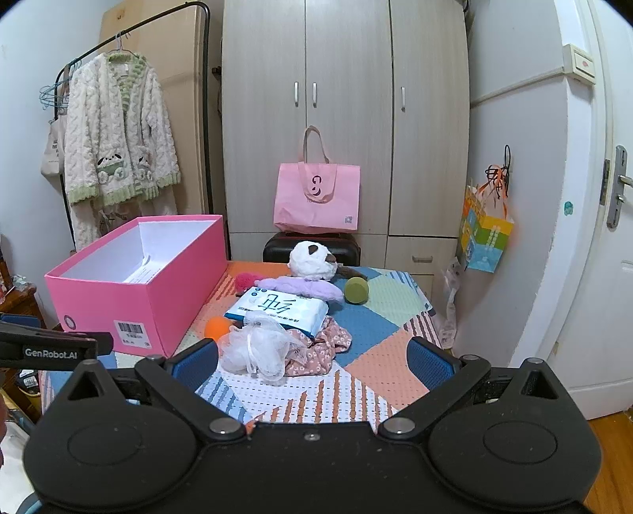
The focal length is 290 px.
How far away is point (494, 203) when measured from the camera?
0.81 meters

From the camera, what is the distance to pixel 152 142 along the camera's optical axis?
1081 millimetres

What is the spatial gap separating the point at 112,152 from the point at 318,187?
0.82 m

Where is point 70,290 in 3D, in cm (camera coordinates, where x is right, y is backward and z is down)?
(-32.2, -29.9, 2.0)

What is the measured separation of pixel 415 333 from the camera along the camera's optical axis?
1.306 ft

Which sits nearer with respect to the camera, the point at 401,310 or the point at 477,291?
the point at 401,310

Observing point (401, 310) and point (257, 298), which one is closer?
point (257, 298)

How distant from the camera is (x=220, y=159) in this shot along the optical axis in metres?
1.37

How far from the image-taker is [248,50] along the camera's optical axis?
0.94m

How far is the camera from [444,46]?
0.87m

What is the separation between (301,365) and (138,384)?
0.860ft

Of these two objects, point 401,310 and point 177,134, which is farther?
point 177,134

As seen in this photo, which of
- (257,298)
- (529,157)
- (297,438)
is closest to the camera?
(297,438)

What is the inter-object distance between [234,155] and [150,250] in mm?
720

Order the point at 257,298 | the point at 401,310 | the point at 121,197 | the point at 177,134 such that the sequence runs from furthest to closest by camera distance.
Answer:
the point at 177,134 > the point at 121,197 > the point at 401,310 > the point at 257,298

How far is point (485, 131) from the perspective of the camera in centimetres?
93.4

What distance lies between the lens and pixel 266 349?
0.31 meters

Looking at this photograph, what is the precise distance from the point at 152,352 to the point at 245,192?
99.0 centimetres

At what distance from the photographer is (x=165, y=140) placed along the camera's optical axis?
1.09 m

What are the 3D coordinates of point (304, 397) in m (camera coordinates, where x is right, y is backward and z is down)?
(-0.007, -0.297, 0.130)

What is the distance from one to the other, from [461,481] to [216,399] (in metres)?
0.29

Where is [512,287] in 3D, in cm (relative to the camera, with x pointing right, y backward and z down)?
(62.5, -76.2, 3.8)

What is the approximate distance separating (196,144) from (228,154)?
234mm
